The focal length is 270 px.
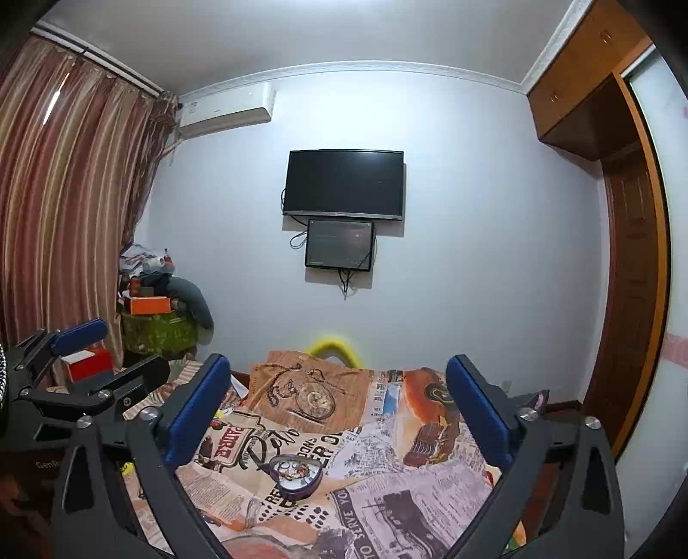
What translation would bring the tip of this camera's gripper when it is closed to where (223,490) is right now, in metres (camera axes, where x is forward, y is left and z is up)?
(0.198, 0.195, -0.322)

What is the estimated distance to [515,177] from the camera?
138.3 centimetres

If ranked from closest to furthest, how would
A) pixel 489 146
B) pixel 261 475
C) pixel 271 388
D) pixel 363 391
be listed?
1. pixel 261 475
2. pixel 271 388
3. pixel 363 391
4. pixel 489 146

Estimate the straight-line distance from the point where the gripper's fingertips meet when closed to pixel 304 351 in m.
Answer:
1.63

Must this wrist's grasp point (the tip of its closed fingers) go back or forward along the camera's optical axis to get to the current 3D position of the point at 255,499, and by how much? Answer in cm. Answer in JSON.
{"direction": "forward", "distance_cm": 20.4}

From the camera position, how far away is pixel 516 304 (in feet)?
4.71

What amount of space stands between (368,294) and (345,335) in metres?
0.29

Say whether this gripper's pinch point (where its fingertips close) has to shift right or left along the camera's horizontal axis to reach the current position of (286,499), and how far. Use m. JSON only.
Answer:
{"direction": "left", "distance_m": 0.088}

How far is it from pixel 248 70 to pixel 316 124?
87.9 cm

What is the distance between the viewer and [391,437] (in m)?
0.56

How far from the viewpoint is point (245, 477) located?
1.268 ft

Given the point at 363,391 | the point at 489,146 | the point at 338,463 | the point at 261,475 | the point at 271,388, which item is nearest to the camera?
the point at 261,475

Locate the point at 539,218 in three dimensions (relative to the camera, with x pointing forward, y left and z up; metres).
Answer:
(1.367, -1.381, 0.448)

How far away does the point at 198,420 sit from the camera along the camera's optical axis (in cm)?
8.2

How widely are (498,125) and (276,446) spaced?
84.96 inches

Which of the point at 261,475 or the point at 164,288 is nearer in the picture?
the point at 261,475

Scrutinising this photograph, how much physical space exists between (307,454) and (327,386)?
373 millimetres

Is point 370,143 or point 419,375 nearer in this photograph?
point 419,375

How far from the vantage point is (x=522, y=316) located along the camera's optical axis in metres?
1.43

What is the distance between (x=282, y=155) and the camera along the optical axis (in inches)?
65.08

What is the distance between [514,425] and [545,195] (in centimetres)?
201.1

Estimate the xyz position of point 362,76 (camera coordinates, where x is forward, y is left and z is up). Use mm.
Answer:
(1520, -199, 1548)

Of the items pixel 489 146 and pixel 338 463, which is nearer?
pixel 338 463

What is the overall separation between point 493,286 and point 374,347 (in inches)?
33.60

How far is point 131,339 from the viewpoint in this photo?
1.42m

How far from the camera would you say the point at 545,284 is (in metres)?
1.38

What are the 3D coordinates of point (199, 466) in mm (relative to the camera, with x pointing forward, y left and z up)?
(385, 269, -360)
